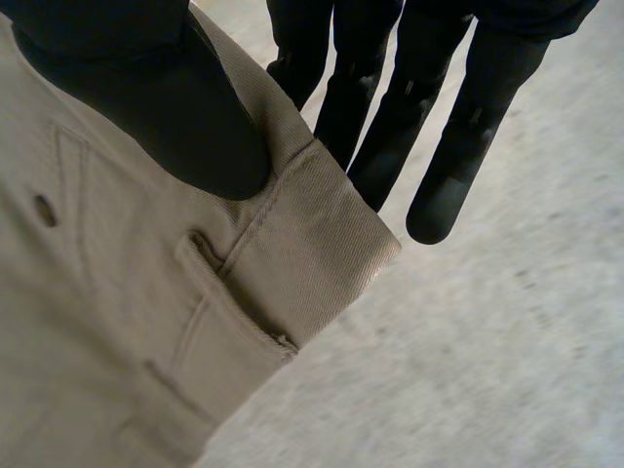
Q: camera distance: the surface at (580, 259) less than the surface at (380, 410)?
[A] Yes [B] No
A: [B]
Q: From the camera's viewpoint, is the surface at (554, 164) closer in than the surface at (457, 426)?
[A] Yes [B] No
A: [B]
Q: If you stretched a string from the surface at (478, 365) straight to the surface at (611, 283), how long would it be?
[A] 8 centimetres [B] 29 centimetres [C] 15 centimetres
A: [B]
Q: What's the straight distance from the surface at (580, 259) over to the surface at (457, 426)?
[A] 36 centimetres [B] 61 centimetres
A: [A]
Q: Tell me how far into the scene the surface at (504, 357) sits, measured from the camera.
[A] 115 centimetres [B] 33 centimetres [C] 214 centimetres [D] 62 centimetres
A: [D]
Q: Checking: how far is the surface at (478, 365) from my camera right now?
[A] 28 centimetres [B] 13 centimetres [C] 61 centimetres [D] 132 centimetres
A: [C]
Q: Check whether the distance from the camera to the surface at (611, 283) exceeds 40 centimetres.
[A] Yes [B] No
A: [A]
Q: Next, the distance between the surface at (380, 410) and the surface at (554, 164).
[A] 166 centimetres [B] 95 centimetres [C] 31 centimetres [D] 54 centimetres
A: [D]
